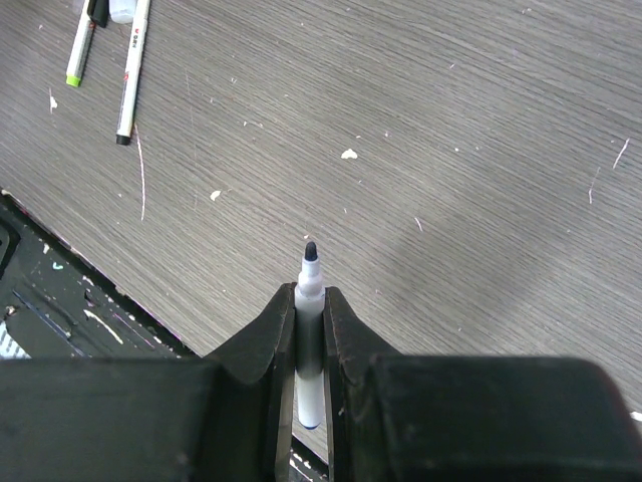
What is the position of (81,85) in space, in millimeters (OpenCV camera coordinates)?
(-202, -138, 337)

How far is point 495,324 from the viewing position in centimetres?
23.8

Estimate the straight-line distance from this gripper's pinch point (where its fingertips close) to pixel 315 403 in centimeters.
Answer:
3.9

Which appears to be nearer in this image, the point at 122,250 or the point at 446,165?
the point at 446,165

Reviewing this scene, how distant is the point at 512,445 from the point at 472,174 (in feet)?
0.760

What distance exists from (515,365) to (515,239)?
0.224 m

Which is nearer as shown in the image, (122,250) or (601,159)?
(601,159)

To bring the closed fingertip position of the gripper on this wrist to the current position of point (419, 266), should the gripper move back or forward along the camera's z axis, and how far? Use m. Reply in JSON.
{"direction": "forward", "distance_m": 0.102}

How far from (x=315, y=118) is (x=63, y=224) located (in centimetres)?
25.0

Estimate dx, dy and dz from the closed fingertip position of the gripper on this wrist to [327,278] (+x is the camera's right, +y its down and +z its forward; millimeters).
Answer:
(10, 5, 122)

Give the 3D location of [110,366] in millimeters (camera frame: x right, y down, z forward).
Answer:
(-18, 10, 34)

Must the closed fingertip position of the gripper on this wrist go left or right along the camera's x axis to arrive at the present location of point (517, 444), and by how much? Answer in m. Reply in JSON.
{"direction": "right", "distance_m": 0.017}

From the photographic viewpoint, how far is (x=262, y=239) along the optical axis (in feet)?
0.941

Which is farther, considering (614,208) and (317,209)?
(317,209)

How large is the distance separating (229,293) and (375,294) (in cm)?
11.1

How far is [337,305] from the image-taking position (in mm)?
117

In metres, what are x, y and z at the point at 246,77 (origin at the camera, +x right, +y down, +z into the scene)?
(-0.050, -0.122, 0.286)

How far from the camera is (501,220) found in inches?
9.24

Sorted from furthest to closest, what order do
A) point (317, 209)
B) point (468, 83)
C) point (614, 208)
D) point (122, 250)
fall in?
point (122, 250) > point (317, 209) > point (468, 83) > point (614, 208)

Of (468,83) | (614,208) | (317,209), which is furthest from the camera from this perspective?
(317,209)

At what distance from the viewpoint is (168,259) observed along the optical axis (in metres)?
0.315

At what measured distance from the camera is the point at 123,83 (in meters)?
0.322

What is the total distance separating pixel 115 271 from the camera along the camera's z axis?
333mm

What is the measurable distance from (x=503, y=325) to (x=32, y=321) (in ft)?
1.311

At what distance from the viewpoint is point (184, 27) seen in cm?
30.1

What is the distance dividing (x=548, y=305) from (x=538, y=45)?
15.0 centimetres

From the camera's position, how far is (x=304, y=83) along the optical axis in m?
0.271
